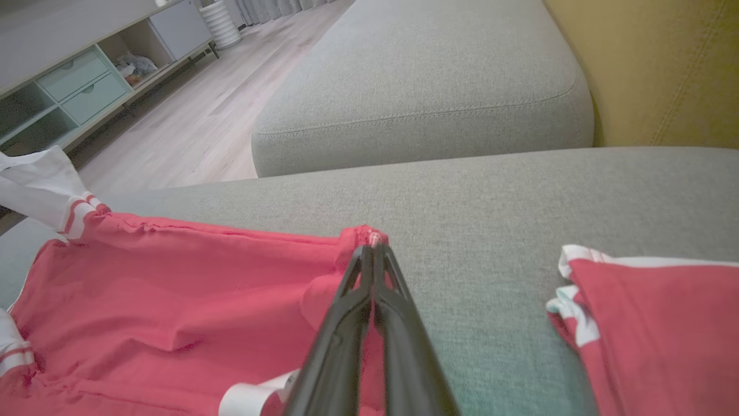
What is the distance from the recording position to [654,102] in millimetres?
289

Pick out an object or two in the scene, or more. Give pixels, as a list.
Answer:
- hem (358,236)

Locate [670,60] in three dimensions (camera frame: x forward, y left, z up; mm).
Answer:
(260, -294, 167)

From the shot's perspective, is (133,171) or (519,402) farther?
(133,171)

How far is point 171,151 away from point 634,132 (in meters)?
1.735

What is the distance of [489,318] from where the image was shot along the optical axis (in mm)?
152

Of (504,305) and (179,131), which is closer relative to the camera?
(504,305)

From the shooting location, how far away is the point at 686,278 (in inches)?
4.45

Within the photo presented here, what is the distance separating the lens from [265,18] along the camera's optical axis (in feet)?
10.415

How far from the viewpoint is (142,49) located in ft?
6.990

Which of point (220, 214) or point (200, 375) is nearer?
point (200, 375)

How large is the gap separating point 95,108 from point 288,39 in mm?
1453

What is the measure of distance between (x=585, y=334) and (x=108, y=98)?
8.315 feet

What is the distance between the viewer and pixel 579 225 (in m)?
0.180

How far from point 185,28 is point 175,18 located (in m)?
0.089

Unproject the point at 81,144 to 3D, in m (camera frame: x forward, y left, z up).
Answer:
(1.944, 2.063, 0.616)

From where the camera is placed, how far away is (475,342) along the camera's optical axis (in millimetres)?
145

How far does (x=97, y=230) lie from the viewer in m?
0.223
